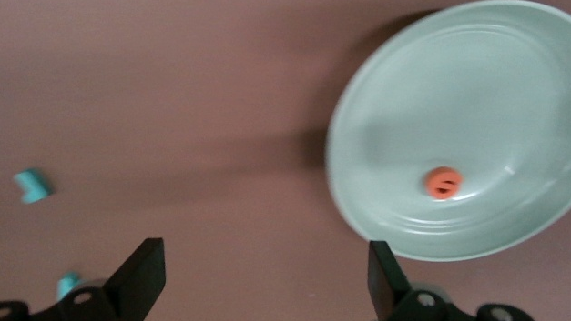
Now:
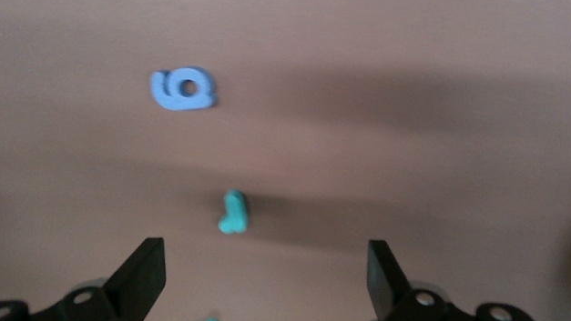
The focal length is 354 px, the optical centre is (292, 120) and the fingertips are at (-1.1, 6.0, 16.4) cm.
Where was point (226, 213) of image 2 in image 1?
[23, 188]
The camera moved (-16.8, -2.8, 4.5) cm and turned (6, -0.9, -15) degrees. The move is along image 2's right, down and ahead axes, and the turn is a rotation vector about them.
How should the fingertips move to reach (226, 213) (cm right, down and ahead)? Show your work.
Same point in image 1: (23, 188)
Lens distortion: small
Corrected for the turn = (23, 188) rotated by (-6, 0.9, 15) degrees = (14, 153)
Parallax in x = 14 - 226 = -212 px
Pixels from centre = 14 - 292 = -278 px
Depth = (focal length · move right - pixels from centre · move ahead) / parallax = (354 · (-16.8) - (-278) · 4.5) / (-212) = (-5947.2 - (-1251)) / (-212) = -4696.2 / (-212) = 22.2 cm
Right of the camera = (x - centre x) · depth / focal length = (226 - 292) · 22.2 / 354 = -4.1 cm
Down from the camera = (y - centre y) · depth / focal length = (213 - 120) · 22.2 / 354 = 5.8 cm
From the fingertips = (right, down, depth) - fingertips = (-4.1, 5.8, 22.2) - (-1.1, 6.0, 16.4) = (-3.0, -0.2, 5.8) cm
Between the fingers? no
